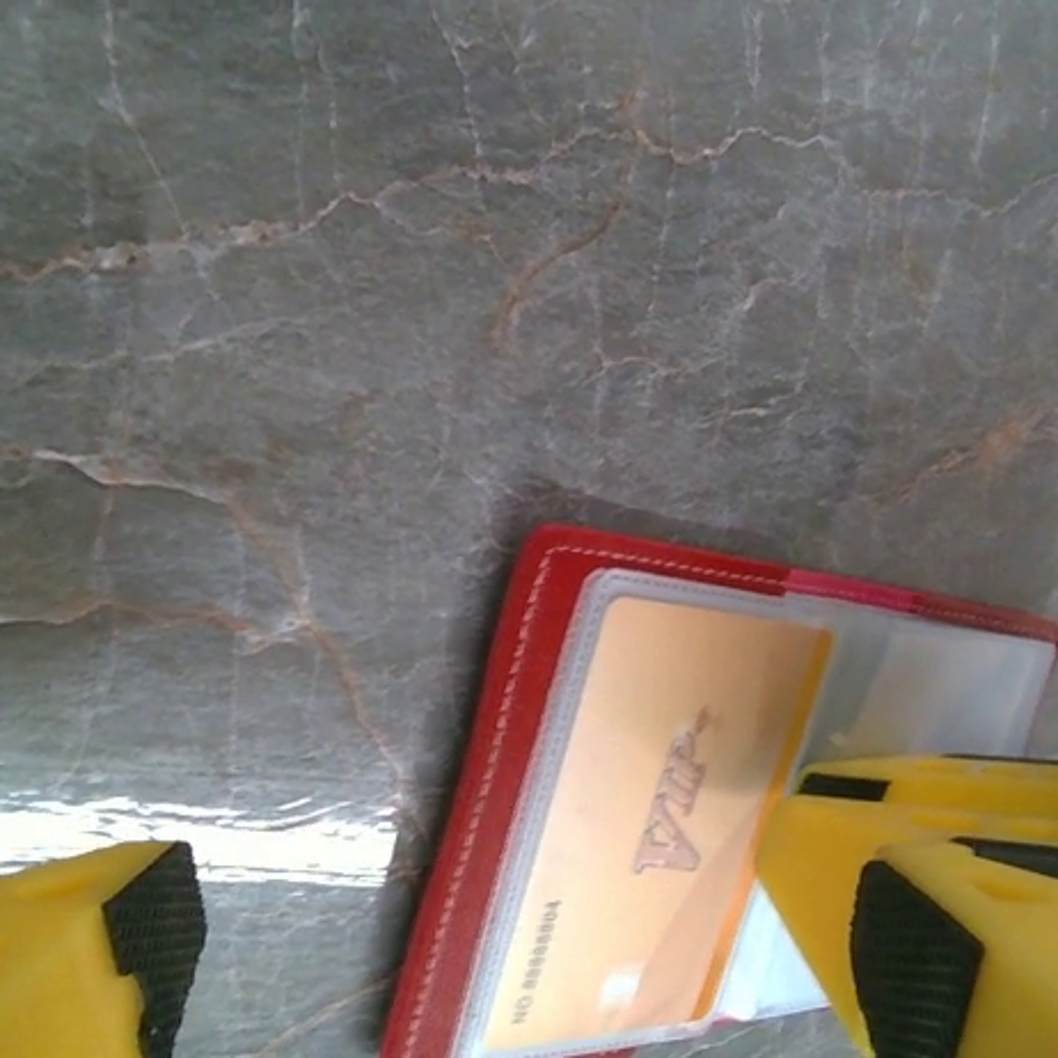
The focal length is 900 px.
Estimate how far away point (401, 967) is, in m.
0.16
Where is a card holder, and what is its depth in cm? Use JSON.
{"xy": [596, 921], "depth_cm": 16.3}
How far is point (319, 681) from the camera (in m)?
0.14
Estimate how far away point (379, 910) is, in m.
0.15
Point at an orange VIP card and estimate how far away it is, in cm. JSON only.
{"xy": [688, 697], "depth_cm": 16.0}
